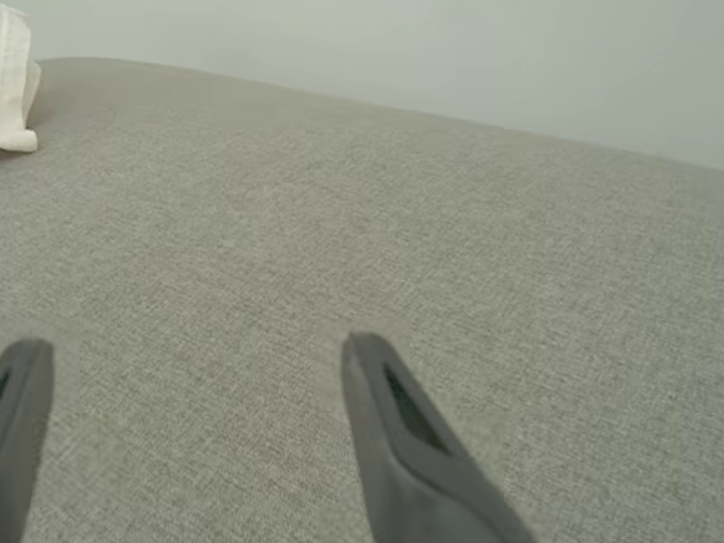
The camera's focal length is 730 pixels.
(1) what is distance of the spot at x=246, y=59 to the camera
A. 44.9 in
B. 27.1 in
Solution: B
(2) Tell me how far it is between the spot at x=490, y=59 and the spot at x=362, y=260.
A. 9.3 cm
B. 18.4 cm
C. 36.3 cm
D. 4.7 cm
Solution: C
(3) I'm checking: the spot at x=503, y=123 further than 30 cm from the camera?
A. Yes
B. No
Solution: A
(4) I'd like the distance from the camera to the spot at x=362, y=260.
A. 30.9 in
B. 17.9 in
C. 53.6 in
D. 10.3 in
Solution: D
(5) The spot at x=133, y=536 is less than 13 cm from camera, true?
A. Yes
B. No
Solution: B
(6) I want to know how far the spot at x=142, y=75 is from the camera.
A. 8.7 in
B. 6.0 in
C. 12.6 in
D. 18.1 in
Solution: D
